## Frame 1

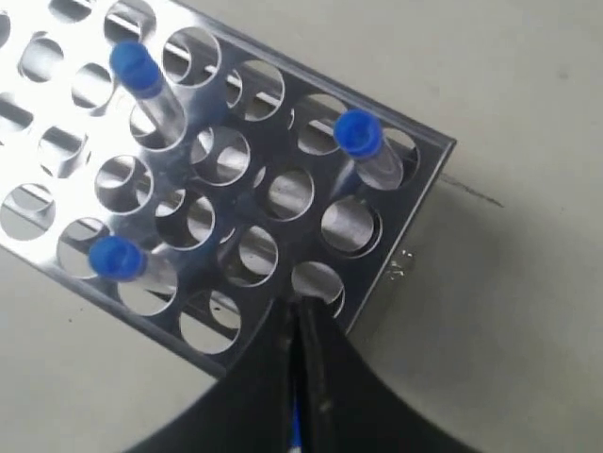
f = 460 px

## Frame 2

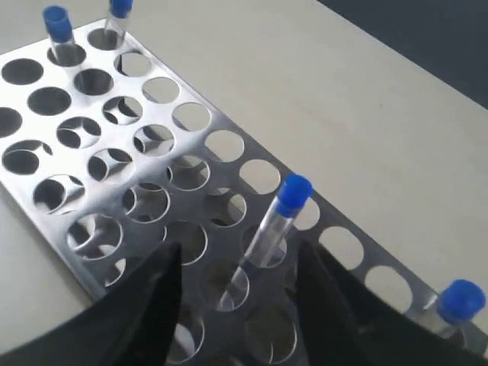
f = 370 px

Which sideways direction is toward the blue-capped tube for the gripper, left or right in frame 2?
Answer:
Right.
